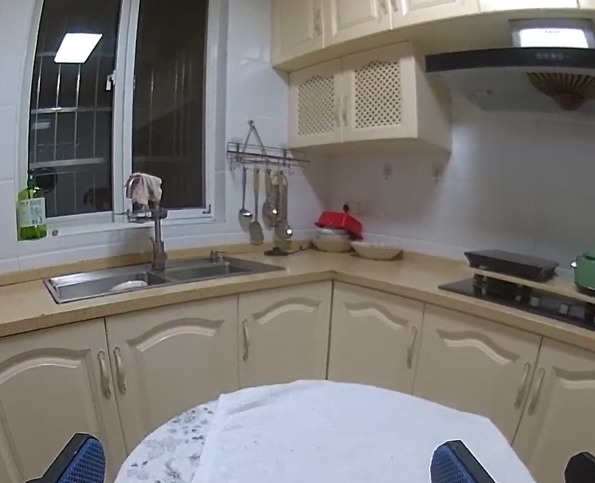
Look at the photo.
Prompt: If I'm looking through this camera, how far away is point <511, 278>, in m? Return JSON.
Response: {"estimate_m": 1.213}

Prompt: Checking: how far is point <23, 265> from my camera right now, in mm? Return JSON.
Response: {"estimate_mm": 1318}

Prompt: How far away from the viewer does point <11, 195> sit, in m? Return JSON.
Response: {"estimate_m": 1.284}

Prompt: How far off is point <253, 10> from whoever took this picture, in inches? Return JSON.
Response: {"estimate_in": 81.7}

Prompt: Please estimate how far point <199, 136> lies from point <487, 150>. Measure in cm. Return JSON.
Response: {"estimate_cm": 139.1}

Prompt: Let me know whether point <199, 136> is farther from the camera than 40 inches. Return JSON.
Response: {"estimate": true}

